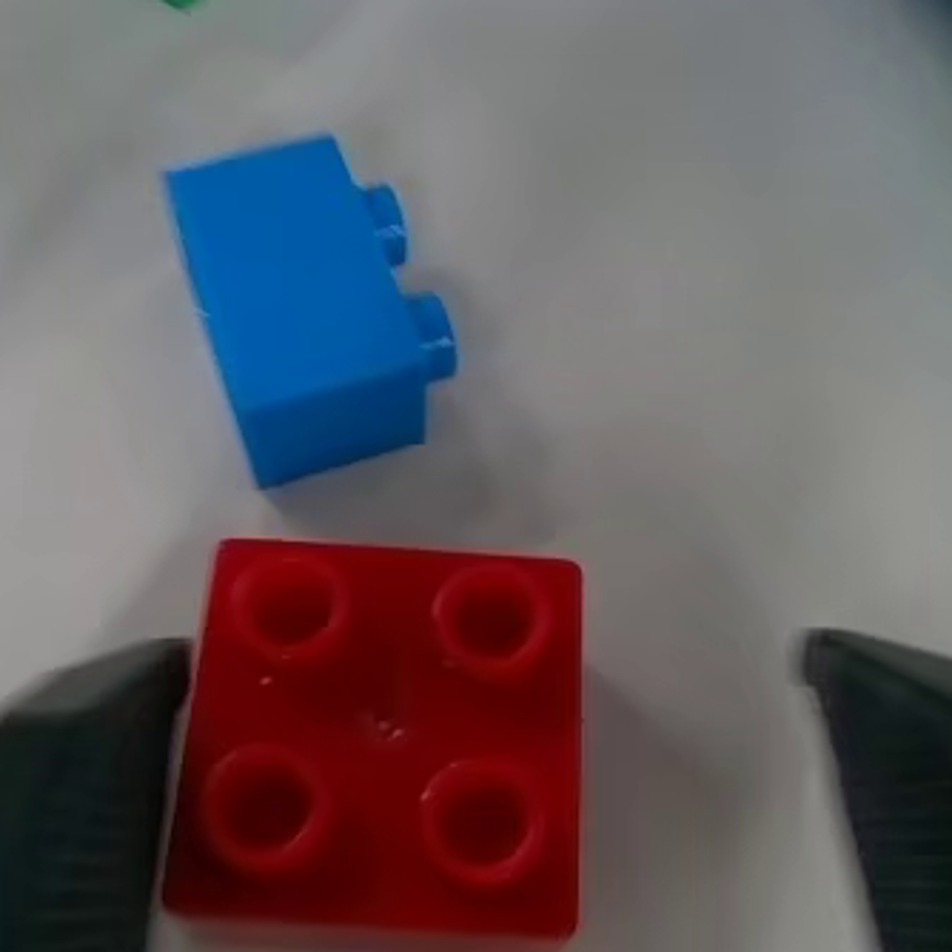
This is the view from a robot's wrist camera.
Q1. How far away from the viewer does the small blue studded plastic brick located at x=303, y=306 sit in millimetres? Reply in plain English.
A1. It's roughly 112 mm from the lens.

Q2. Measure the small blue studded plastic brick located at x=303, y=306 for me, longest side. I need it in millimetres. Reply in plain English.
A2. About 34 mm.

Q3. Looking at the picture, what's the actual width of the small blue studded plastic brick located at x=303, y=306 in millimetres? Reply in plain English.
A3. I'd say 20 mm.

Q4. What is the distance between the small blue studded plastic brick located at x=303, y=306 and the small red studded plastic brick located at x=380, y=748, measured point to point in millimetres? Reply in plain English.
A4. 46 mm

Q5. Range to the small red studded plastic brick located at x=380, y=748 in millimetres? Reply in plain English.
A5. Maybe 91 mm.

